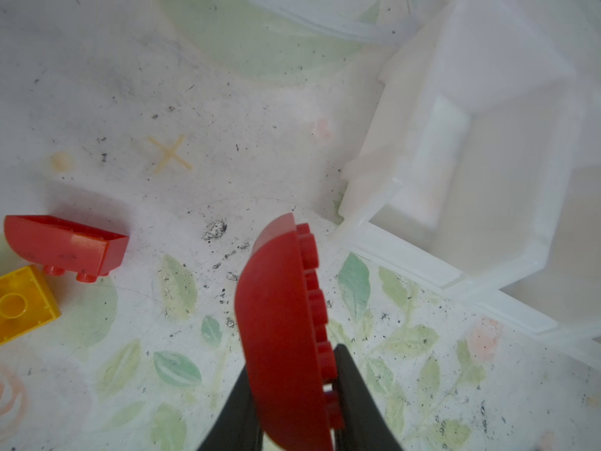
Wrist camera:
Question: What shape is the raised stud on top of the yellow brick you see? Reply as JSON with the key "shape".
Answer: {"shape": "round"}

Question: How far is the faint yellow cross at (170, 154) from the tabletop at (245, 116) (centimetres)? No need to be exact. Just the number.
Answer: 6

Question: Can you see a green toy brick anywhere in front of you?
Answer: No, I don't see a green toy brick.

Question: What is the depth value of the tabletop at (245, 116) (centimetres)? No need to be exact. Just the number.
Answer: 19

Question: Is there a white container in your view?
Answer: Yes, there is.

